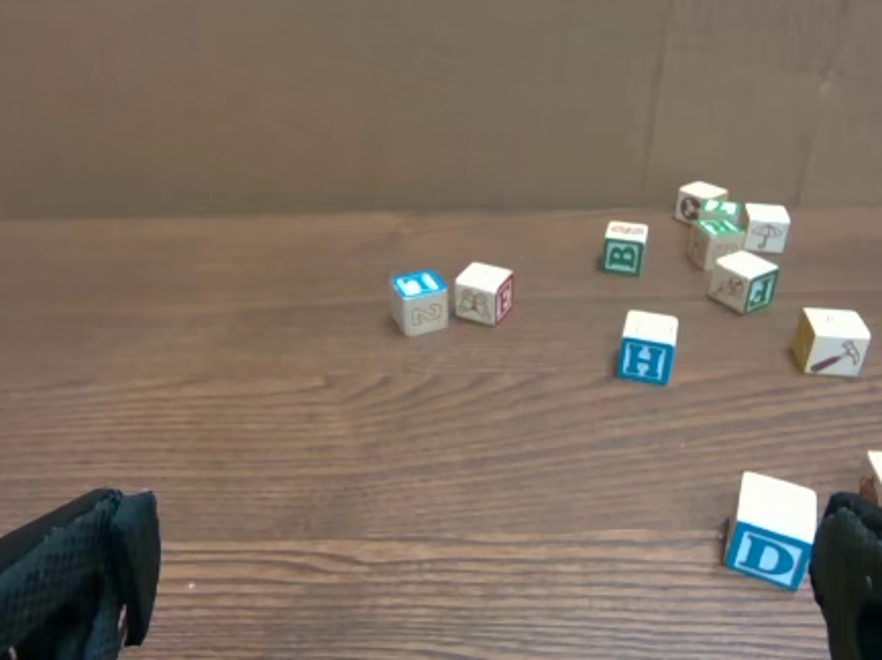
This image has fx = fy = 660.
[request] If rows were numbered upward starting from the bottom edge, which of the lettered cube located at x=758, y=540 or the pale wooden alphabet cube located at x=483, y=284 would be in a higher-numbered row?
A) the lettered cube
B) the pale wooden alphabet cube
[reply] B) the pale wooden alphabet cube
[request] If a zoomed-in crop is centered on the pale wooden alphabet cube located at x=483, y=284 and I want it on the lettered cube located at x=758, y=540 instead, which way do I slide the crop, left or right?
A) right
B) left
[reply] A) right
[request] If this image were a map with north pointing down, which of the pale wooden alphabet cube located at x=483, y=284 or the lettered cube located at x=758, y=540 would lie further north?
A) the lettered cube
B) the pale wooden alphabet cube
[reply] A) the lettered cube
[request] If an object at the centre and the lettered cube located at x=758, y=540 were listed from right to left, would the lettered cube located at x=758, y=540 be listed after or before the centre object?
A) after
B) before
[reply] B) before
